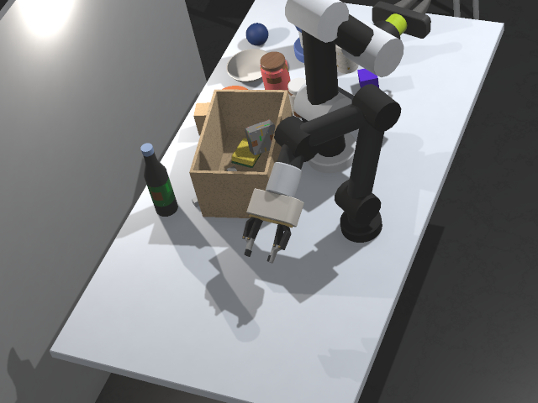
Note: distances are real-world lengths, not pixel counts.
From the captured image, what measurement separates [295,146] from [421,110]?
22.35 inches

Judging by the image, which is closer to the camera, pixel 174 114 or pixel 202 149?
pixel 202 149

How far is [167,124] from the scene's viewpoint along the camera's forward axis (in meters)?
3.978

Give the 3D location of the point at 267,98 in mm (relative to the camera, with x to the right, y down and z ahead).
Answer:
(-3, -271, 3223)

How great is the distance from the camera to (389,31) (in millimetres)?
3001

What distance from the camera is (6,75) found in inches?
121.60

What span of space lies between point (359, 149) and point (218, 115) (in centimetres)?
52.7

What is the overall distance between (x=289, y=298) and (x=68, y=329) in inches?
21.62

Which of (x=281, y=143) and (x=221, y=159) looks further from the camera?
(x=221, y=159)

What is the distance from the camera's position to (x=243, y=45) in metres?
3.607

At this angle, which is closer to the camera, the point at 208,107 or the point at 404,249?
the point at 404,249

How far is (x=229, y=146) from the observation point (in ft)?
10.931

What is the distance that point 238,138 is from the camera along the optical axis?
3.346m

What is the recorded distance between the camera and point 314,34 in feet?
9.456

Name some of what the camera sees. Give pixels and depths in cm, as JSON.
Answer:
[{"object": "jar", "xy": [275, 71], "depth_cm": 332.9}, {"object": "sponge", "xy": [244, 155], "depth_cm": 323.3}]

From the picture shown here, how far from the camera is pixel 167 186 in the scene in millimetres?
3134

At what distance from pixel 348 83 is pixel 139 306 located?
901 mm

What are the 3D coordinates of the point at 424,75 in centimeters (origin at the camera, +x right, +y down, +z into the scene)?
(43.3, -35.1, 340.0)
